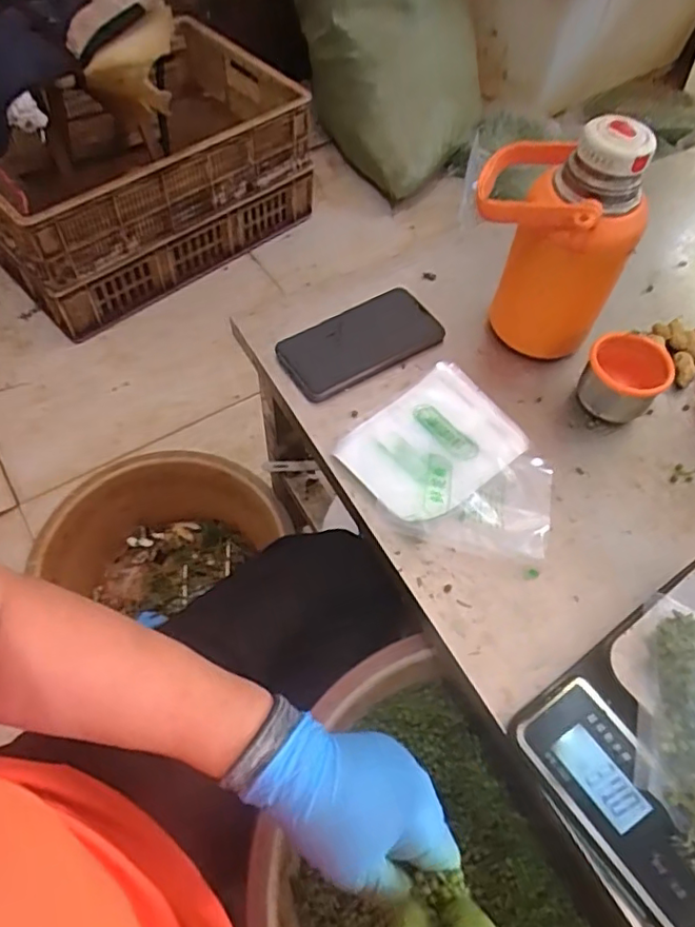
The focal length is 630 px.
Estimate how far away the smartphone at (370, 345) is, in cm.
60.1
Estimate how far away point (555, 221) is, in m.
0.496
